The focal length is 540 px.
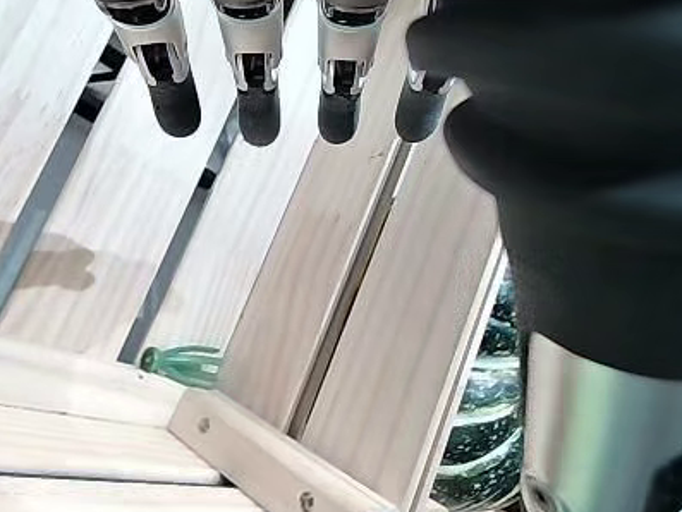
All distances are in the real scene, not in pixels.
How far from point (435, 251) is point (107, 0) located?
0.186 m

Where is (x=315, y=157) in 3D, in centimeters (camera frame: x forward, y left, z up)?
(32.7, 1.7, 6.0)

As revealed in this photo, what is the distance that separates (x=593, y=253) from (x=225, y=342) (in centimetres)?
27.4

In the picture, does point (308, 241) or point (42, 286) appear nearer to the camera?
point (42, 286)

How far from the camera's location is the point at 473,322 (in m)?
0.242

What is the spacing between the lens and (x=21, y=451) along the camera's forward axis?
163mm

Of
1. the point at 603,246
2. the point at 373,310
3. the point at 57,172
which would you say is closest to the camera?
the point at 603,246

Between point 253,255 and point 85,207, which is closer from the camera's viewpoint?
point 85,207

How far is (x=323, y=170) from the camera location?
0.320 m

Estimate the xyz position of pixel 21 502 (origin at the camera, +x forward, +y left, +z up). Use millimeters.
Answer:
(135, 84, -65)

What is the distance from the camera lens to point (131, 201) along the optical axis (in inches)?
9.72

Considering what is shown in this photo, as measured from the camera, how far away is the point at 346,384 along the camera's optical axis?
259 mm

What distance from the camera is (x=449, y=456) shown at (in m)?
0.280

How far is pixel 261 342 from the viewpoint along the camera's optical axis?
0.968 feet

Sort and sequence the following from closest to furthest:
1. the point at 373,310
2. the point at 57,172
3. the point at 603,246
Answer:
the point at 603,246 → the point at 57,172 → the point at 373,310

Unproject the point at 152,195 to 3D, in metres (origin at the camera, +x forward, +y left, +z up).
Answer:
(0.254, 0.092, 0.030)

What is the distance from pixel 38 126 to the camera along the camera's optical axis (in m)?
0.209

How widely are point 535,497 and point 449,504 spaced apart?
25.0 centimetres

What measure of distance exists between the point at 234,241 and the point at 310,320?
0.207 ft

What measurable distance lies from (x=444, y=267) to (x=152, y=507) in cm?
15.8

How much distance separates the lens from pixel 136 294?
10.14 inches

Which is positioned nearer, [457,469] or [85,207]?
[85,207]

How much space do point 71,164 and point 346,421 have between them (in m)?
0.168
